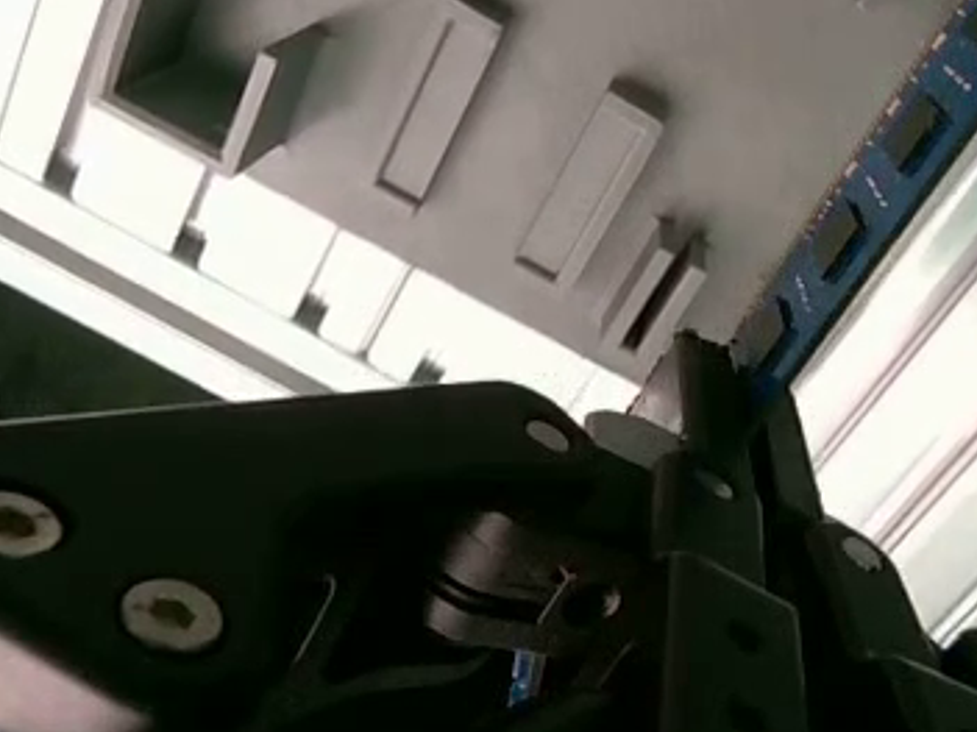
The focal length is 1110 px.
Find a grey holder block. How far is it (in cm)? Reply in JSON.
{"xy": [221, 109], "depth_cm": 28.5}
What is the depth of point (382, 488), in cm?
9.5
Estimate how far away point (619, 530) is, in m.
0.116
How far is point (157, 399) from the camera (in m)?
1.269
